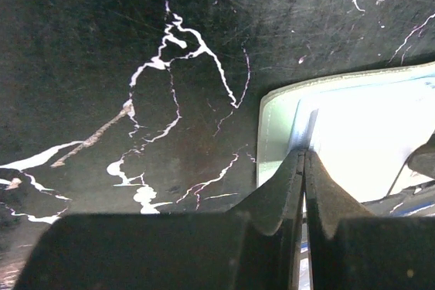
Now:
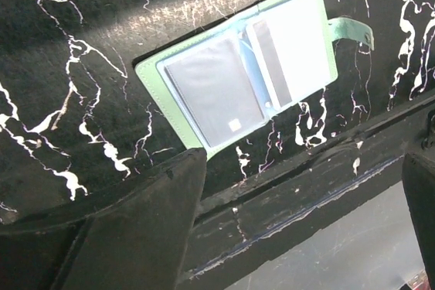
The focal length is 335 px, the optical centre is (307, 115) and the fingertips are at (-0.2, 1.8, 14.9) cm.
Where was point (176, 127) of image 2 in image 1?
[262, 173]
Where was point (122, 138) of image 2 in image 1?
[172, 182]
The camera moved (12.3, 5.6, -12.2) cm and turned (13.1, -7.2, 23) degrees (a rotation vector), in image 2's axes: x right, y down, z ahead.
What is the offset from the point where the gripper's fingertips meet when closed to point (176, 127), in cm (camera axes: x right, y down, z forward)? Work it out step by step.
In image 1: (262, 173)
Lens distortion: small
Without the rotation = (262, 173) rotated by (-13.1, 7.2, -23) degrees = (346, 260)
Disparity in x = 346 - 176 = 170 px
Pixels from centre = 346 - 307 = 39 px
Depth = (focal length · move right - pixels from centre · move ahead) / disparity = (335 · 12.3 - 39 · (-12.2)) / 170 = (4120.5 - (-475.8)) / 170 = 4596.3 / 170 = 27.0 cm
Right of the camera = (x - centre x) · depth / focal length = (176 - 307) · 27.0 / 335 = -10.6 cm
Down from the camera = (y - centre y) · depth / focal length = (127 - 115) · 27.0 / 335 = 1.0 cm
Offset = (right, down, depth) - fingertips = (-10.6, 1.0, 27.0) - (-0.2, 1.8, 14.9) = (-10.4, -0.8, 12.1) cm
Between the fingers? no
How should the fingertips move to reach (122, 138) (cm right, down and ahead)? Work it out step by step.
In image 1: (172, 182)
Lens distortion: small
Without the rotation = (172, 182) rotated by (-13.1, 7.2, -23) degrees = (262, 304)
Disparity in y = 304 - 138 = 166 px
Pixels from centre = 304 - 115 = 189 px
Depth = (focal length · move down - pixels from centre · move ahead) / disparity = (335 · 5.6 - 189 · (-12.2)) / 166 = (1876 - (-2305.8)) / 166 = 4181.8 / 166 = 25.2 cm
Right of the camera ≈ -14.1 cm
Down from the camera ≈ 1.8 cm
Offset = (right, down, depth) - fingertips = (-14.1, 1.8, 25.2) - (-0.2, 1.8, 14.9) = (-13.9, 0.0, 10.3) cm
Between the fingers? no
